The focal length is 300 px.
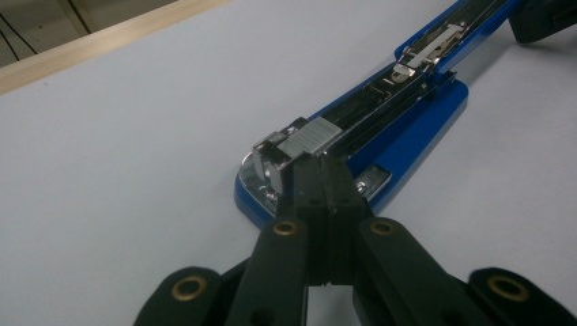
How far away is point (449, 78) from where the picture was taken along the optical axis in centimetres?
15.3

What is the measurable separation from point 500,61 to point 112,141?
24.4 cm

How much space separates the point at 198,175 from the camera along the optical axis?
0.480 ft

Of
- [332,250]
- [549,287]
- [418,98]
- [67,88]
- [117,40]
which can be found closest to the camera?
[332,250]

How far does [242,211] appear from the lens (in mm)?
130

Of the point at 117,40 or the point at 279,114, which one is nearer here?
the point at 279,114

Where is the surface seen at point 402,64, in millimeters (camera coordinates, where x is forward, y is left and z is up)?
(141, -54, 47)

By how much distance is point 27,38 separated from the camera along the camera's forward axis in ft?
3.245

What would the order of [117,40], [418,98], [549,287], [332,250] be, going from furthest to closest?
[117,40]
[418,98]
[549,287]
[332,250]

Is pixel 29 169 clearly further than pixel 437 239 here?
Yes

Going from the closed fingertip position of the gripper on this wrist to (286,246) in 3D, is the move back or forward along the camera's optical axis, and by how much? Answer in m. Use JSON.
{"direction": "back", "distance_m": 0.049}

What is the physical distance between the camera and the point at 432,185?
0.134 m

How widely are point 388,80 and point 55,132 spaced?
190mm

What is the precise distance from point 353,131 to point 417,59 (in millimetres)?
58

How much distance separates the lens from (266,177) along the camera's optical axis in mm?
89

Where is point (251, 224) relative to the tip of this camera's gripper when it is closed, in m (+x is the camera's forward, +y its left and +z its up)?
(0.014, 0.026, -0.019)

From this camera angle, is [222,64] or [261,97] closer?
[261,97]

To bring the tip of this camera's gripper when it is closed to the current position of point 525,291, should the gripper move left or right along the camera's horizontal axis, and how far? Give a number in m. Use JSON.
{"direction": "right", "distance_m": 0.035}

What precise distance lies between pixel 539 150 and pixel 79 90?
0.274 m

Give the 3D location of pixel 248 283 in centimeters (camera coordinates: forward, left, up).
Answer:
(5.5, 0.8, -2.2)

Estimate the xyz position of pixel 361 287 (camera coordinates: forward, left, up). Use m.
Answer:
(0.072, -0.018, -0.030)

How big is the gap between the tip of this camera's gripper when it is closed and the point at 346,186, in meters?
0.034

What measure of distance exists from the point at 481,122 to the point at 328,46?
0.113 m

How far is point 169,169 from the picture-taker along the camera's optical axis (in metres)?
0.151

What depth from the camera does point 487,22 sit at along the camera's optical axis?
16.0 cm

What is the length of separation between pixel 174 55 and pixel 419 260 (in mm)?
220

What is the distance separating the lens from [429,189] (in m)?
0.133
